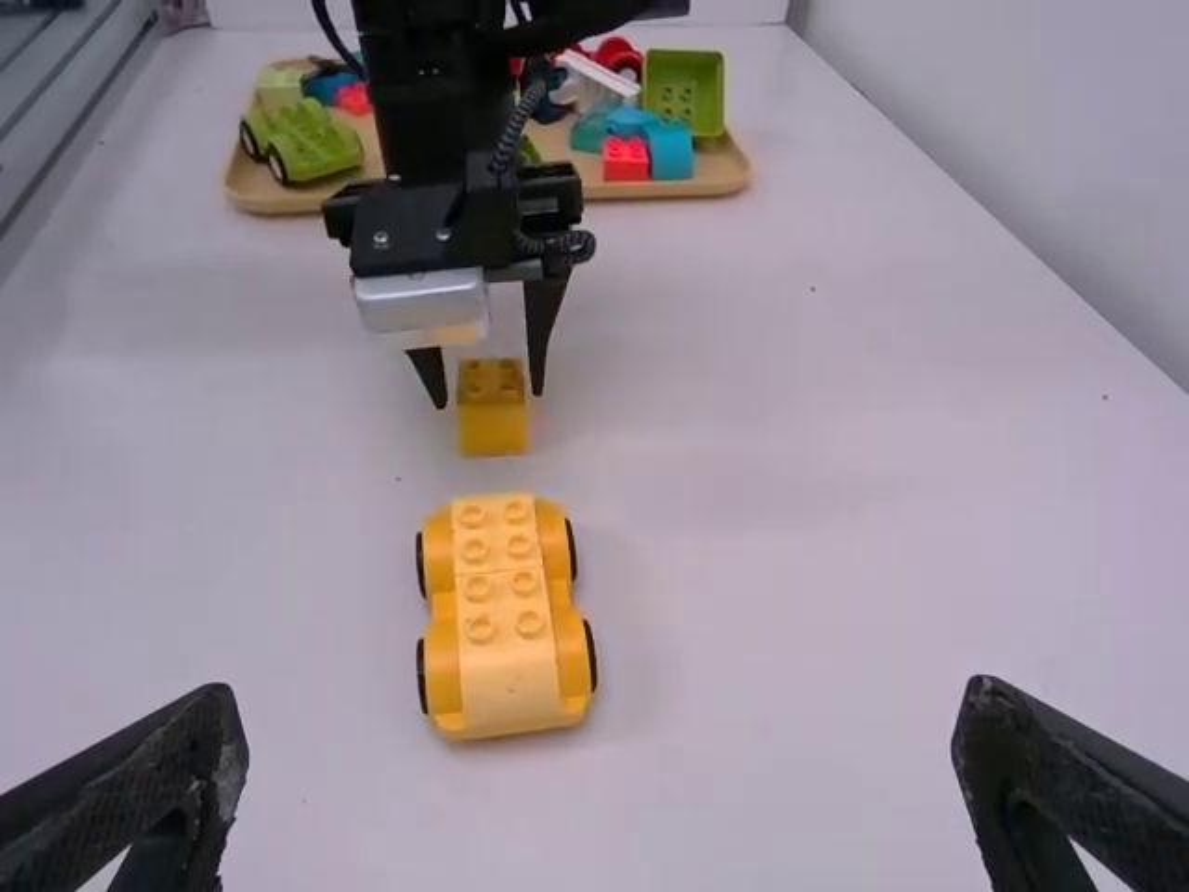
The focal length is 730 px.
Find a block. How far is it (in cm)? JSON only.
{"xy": [495, 407], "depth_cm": 33.9}
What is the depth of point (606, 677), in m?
0.274
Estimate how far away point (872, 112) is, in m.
0.671
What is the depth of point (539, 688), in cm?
23.7
